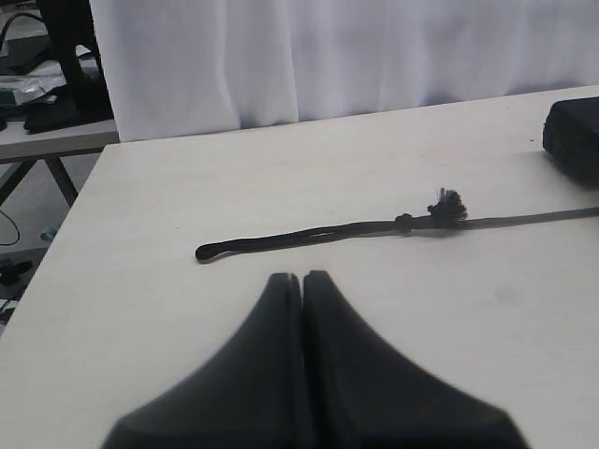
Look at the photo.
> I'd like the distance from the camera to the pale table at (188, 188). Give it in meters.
0.557 meters
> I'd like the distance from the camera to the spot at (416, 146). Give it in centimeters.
58.7 centimeters
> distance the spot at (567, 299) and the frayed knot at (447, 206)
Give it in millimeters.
132 millimeters
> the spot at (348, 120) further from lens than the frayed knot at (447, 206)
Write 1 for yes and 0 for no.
1
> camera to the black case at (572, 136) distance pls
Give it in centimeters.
46.7 centimeters
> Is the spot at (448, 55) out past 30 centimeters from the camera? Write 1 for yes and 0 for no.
1
